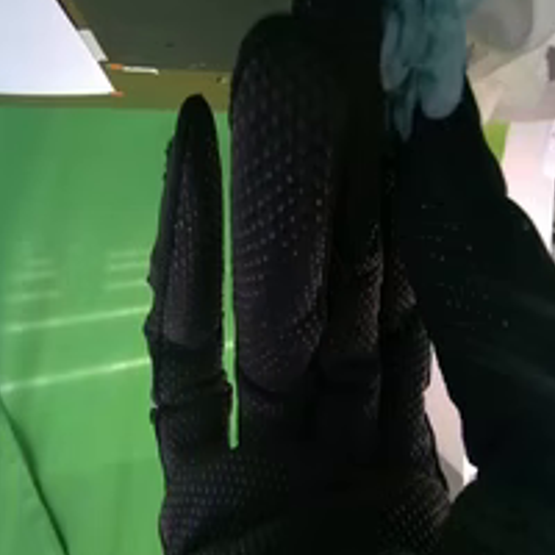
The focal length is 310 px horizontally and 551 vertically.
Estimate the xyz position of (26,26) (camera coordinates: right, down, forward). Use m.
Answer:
(-0.138, -0.078, 0.179)

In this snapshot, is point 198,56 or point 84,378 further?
point 84,378

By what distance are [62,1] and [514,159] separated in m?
2.974

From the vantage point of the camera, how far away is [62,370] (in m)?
1.117

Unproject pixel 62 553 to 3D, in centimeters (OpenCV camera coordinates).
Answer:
(-80.2, 58.1, 119.3)

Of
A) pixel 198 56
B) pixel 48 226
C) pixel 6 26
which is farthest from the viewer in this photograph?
pixel 48 226

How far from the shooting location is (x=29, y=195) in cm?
105.2

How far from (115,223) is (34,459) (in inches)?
21.79

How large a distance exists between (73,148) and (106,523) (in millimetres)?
788

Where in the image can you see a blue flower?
(428,37)

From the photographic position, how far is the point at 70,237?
109.3cm

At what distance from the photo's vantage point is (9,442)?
1102mm

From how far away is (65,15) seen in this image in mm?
172

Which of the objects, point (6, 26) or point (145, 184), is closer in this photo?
point (6, 26)

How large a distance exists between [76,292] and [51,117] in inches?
13.03

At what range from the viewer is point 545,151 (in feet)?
6.865

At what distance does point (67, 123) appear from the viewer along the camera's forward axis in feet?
3.502

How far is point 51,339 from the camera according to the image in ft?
3.607
